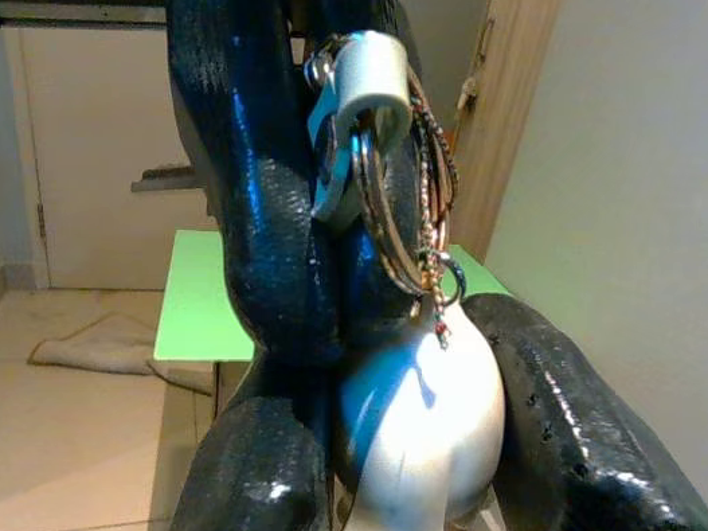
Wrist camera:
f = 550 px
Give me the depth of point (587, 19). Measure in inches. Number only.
34.1
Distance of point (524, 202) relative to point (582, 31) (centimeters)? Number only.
28.7
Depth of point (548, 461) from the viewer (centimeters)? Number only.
6.0
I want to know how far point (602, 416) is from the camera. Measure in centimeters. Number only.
6.2
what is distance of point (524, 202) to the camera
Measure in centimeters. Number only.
93.2
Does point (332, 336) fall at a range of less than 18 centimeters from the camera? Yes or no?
yes
